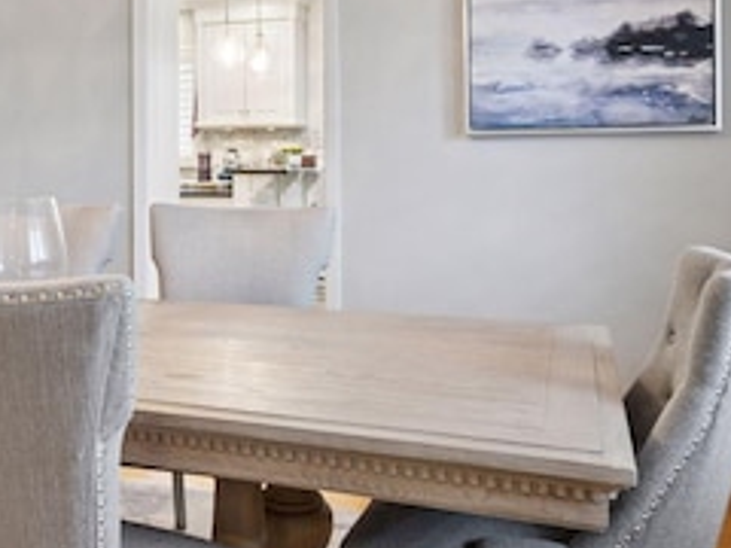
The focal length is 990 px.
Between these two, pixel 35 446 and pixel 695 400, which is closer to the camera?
pixel 35 446

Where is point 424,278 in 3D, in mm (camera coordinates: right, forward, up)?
(203, 3900, -8)

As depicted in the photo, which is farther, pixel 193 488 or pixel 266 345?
pixel 193 488

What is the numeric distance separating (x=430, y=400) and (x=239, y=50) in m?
6.62

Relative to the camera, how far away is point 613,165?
147 inches

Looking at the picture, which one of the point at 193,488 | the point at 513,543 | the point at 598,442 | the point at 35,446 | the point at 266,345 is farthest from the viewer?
the point at 193,488

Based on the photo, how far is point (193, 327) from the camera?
2147 millimetres

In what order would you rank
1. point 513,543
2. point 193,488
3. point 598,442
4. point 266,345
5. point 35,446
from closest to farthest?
1. point 35,446
2. point 598,442
3. point 513,543
4. point 266,345
5. point 193,488

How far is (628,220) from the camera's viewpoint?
12.3 ft

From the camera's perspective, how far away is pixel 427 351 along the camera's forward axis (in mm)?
1969

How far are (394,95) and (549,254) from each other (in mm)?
805

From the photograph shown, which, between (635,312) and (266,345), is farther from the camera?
(635,312)

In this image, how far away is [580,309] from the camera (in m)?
3.80

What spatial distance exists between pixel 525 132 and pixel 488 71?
26 centimetres

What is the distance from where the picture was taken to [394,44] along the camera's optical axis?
12.6 ft

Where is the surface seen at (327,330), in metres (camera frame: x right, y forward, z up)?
(-0.09, 2.16, -0.12)

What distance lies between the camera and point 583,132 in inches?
146

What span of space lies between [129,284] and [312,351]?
2.85 feet

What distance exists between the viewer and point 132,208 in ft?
13.6

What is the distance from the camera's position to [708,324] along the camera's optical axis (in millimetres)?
1556

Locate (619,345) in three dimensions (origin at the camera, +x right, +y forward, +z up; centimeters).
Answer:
(87, 387, -24)

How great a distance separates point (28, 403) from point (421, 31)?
298 cm

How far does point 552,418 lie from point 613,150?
2.36 metres
